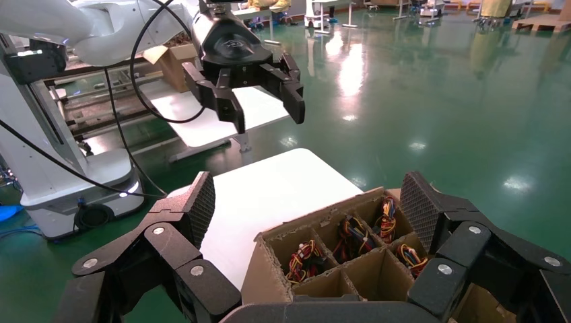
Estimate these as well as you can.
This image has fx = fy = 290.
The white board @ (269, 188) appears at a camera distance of 101 cm.
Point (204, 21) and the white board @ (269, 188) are 70 cm apart.
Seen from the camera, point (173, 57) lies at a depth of 178 cm.
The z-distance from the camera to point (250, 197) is 98 cm.
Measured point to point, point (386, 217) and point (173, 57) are 173 cm apart.
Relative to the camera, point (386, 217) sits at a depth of 47 cm.
